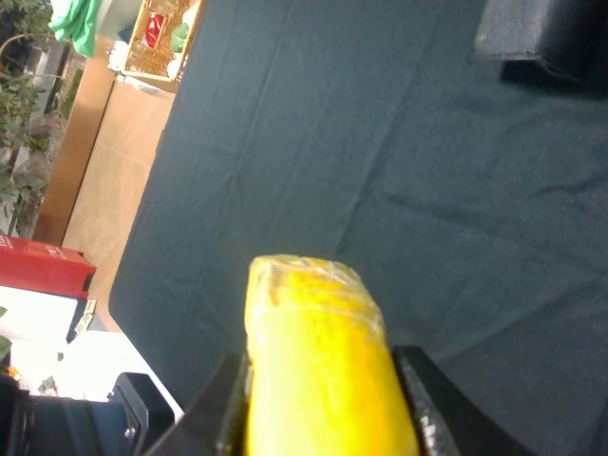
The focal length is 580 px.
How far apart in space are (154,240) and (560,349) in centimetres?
46.6

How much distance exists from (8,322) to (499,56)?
7.264 feet

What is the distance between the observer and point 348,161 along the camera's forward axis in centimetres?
43.0

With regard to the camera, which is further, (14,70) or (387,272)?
(14,70)

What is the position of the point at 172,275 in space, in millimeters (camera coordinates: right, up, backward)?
(-137, -47, -594)

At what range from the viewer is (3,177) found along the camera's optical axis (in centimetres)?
313.5

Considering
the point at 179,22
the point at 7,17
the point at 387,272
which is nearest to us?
the point at 387,272

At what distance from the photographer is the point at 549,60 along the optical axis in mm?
283

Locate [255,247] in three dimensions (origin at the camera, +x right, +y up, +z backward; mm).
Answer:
(-44, -16, -496)

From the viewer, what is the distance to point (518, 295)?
304 mm

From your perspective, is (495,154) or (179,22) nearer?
(495,154)

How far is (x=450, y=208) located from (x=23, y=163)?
10.869 ft

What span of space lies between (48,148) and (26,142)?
138 millimetres

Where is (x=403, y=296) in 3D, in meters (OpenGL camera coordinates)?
(0.061, -0.042, -0.362)

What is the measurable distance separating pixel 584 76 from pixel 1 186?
10.980 feet

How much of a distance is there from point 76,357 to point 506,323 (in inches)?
42.85

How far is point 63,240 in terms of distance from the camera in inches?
120.73

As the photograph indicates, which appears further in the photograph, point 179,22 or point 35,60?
point 35,60

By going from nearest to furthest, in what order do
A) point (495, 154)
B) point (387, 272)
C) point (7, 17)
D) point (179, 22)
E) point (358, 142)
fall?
point (495, 154)
point (387, 272)
point (358, 142)
point (179, 22)
point (7, 17)

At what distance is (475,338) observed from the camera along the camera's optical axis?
31.7 centimetres

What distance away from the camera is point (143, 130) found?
260.9cm

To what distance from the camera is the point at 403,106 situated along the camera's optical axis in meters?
0.400

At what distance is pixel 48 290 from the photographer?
228.8 centimetres
